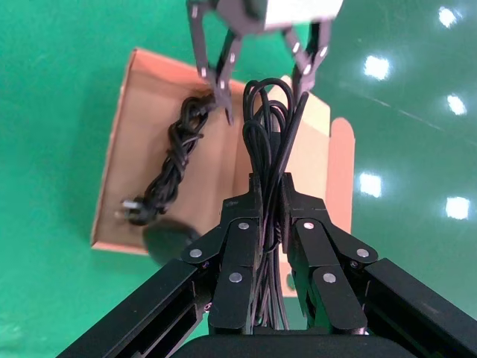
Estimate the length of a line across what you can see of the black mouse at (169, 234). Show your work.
Real size ≈ 5.7 cm
Endpoints: (149, 255), (182, 222)
Size in pixels = √((182 - 149)² + (255 - 222)²) = 47 px
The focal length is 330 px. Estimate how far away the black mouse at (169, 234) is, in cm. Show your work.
Depth = focal length · real size / size in pixels = 330 · 5.7 / 47 = 40.0 cm
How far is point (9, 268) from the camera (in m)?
0.333
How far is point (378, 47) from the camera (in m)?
0.663
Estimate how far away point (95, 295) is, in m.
0.365
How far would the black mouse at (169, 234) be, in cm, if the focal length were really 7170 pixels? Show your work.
Depth = focal length · real size / size in pixels = 7170 · 5.7 / 47 = 869.6 cm
